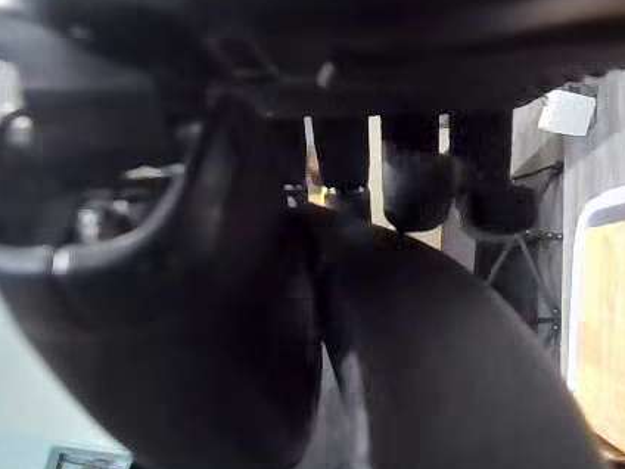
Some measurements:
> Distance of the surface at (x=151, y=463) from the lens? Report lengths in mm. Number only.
64
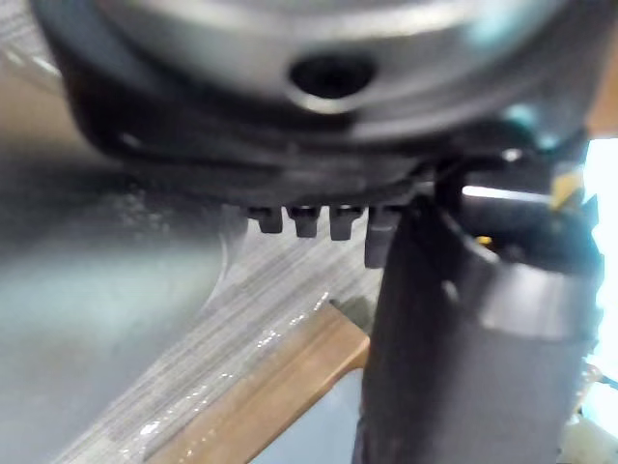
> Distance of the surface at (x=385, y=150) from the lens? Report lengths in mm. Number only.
51
